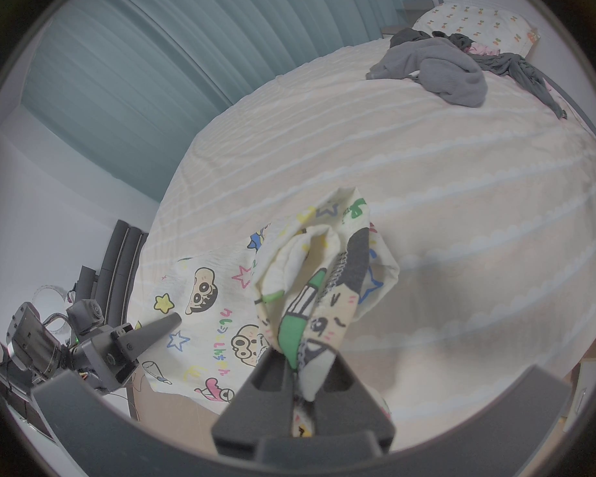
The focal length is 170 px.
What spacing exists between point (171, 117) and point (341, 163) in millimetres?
1710

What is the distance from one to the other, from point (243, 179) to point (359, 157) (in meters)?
0.269

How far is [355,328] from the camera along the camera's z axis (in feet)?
0.515

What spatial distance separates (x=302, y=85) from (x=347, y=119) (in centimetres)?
39.9

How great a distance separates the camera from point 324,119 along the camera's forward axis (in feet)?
1.108

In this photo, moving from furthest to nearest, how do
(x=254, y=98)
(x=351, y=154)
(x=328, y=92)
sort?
1. (x=254, y=98)
2. (x=328, y=92)
3. (x=351, y=154)

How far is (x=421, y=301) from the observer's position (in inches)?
5.48

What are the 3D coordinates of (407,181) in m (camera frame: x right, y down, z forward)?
(0.147, -0.077, 0.193)

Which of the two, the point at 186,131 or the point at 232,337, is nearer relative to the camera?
the point at 232,337

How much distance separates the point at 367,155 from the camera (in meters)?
0.238

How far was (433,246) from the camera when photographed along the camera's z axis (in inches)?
6.04

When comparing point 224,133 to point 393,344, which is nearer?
point 393,344

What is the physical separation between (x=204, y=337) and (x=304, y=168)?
0.961ft

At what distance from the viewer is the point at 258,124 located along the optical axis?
1.656ft

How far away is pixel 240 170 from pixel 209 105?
1267 millimetres

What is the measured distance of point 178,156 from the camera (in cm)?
140.4

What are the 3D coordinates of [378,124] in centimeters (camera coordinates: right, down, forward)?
(14.9, -21.2, 25.6)

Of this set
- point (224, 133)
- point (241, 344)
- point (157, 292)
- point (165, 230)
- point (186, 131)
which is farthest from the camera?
point (186, 131)

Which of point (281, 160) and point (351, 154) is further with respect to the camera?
point (281, 160)

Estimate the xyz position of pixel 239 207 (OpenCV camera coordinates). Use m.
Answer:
(-0.125, -0.067, 0.342)

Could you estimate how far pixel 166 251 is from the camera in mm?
459

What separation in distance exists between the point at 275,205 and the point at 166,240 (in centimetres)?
46.9

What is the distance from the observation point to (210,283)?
0.144 meters
